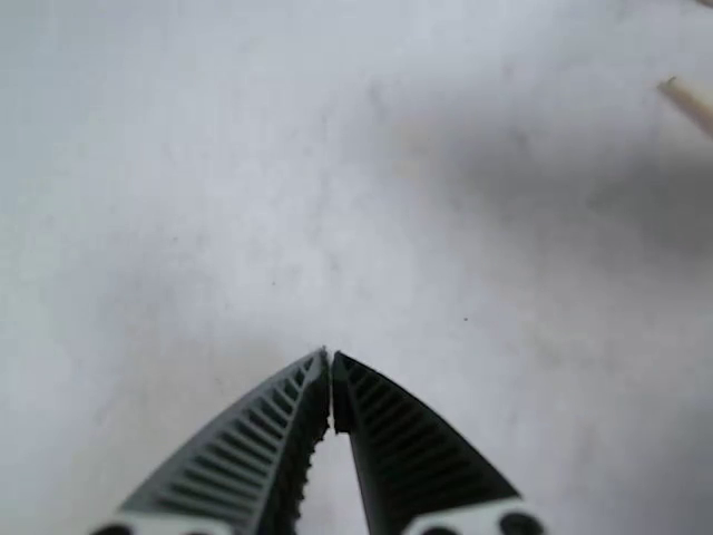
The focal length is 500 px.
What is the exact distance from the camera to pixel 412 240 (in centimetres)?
17.9

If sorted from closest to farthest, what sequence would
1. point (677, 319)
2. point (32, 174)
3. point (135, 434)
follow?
point (677, 319)
point (135, 434)
point (32, 174)

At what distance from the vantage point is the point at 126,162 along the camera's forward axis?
215 millimetres

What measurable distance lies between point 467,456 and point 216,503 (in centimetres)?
4.3

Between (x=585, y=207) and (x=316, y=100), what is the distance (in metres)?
0.11

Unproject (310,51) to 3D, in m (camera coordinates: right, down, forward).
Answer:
(-0.020, -0.090, 0.211)

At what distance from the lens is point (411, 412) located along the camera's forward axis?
101 mm

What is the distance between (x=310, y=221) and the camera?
19.0 centimetres

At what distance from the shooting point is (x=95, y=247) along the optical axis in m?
0.21

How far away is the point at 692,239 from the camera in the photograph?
0.16 meters

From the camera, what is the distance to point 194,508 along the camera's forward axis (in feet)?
0.25

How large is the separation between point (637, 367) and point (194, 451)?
131 millimetres

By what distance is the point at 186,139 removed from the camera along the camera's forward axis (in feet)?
0.69

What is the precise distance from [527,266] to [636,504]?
76 mm

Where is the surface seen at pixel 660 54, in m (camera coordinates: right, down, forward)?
(0.108, -0.075, 0.179)

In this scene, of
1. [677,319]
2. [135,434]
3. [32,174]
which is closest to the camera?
[677,319]

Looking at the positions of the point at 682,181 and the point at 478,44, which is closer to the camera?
the point at 682,181

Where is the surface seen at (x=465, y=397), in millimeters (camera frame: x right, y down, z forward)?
(34, 42, 162)

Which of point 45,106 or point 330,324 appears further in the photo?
point 45,106

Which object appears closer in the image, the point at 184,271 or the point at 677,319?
the point at 677,319

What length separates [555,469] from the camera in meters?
0.15

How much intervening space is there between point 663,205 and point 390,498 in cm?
13.8

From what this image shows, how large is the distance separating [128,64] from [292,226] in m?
0.12
